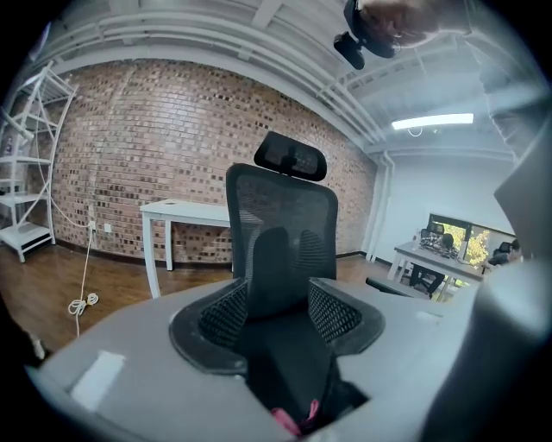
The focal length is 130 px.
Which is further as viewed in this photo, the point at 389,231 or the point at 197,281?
the point at 389,231

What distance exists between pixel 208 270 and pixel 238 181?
4.256 ft

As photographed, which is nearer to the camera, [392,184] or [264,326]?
[264,326]

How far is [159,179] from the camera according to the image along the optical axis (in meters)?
0.95

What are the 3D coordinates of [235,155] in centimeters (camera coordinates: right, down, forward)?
(-42.1, -63.9, 123.6)

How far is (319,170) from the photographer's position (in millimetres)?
566

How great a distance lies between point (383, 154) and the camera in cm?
192.8

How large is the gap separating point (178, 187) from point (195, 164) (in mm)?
278

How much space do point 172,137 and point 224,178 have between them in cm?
66.0

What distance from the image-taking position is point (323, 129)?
166.3cm

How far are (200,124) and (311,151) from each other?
3.879 ft

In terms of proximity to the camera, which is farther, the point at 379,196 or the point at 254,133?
the point at 379,196

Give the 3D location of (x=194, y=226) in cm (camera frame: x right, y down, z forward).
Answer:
(-82.3, 9.1, 117.3)

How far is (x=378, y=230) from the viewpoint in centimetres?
234.0

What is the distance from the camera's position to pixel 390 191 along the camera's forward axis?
7.112 ft

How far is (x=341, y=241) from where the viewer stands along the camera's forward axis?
2.36 meters

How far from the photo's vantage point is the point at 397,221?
81.96 inches

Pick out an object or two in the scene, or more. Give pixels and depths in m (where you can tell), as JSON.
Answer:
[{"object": "red brick wall", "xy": [156, 148]}, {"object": "black headrest", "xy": [291, 156], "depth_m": 0.523}]
